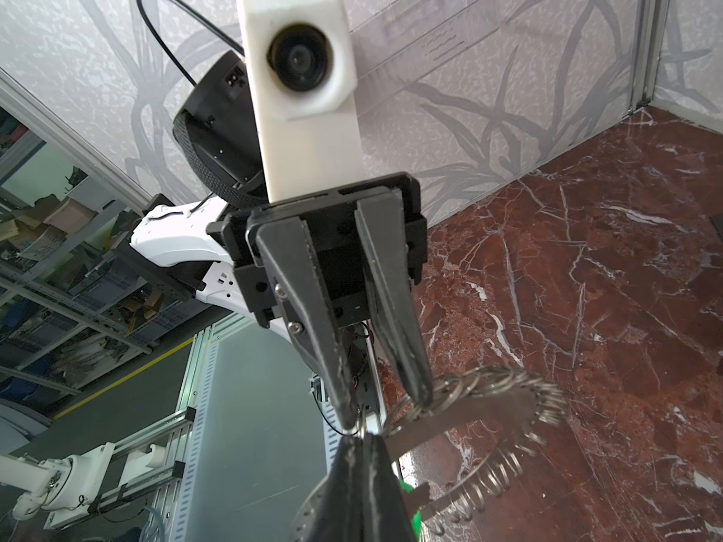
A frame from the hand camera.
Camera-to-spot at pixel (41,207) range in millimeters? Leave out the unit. 1912
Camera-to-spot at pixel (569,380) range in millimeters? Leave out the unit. 437
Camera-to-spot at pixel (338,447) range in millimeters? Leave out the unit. 85
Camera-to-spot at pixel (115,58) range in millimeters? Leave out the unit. 499
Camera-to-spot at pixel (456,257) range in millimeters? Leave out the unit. 658
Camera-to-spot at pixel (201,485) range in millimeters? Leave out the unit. 648
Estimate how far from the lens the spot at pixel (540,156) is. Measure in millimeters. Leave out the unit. 746
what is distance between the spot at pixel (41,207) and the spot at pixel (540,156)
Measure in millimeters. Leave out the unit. 2726
